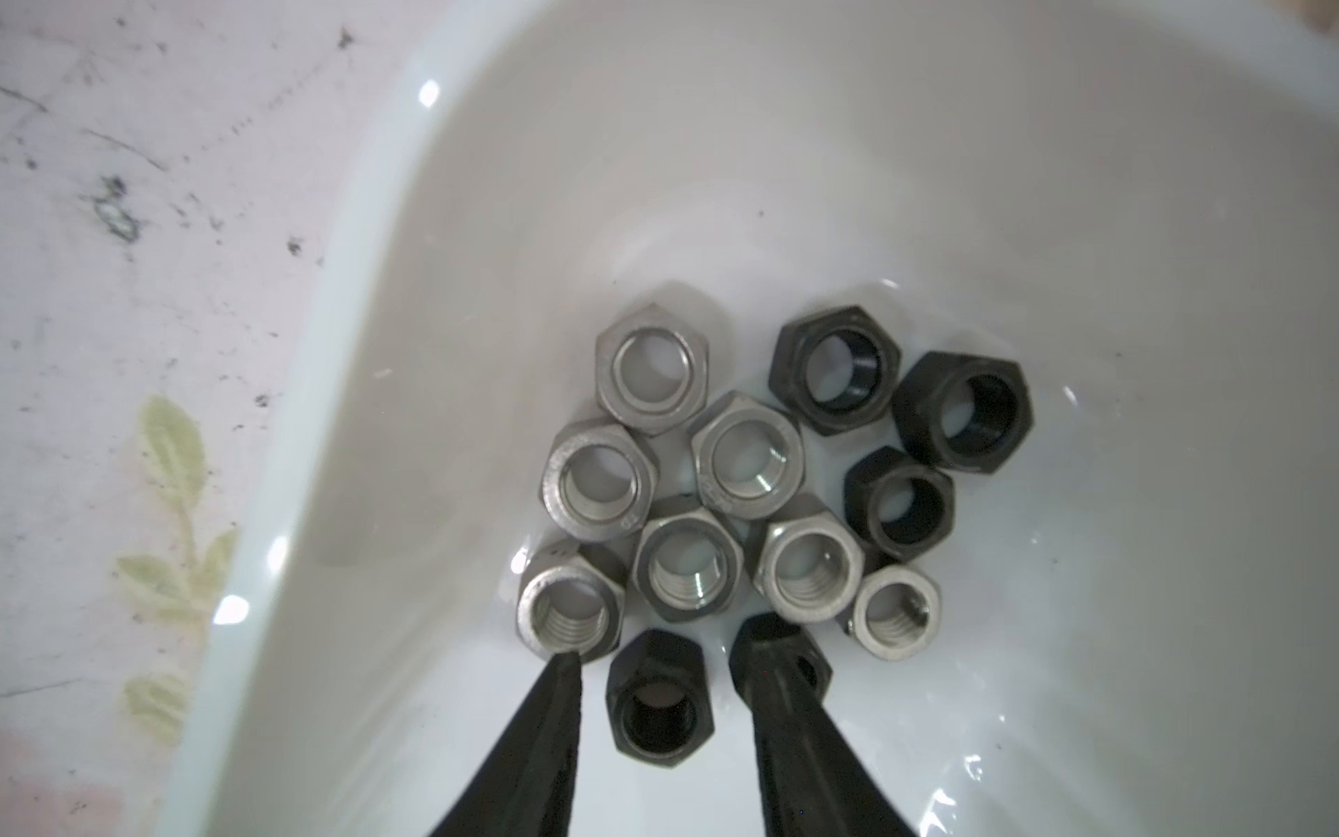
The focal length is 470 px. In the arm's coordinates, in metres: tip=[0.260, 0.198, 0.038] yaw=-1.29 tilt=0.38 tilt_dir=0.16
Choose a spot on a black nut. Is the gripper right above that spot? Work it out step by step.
Black nut: at (660, 698)
Where the gripper would land: (661, 633)
Gap right in the picture ≈ 0.000 m
Gap up in the picture ≈ -0.017 m
Picture right, in the arm's axes = (cos(yaw), sin(yaw)) = (cos(-1.29), sin(-1.29)) = (0.277, -0.961)
Picture up, in the arm's axes = (-sin(yaw), cos(yaw)) = (0.961, 0.277)
Move = gap right × picture right + gap up × picture up = 0.000 × (0.277, -0.961) + (-0.017) × (0.961, 0.277) = (-0.016, -0.005) m
New position = tip + move = (0.260, 0.198) + (-0.016, -0.005) = (0.244, 0.193) m
Distance to move = √((-0.016)² + (-0.005)²) = 0.017 m
Lined up (within 0.02 m)? 0.017 < 0.02, so yes
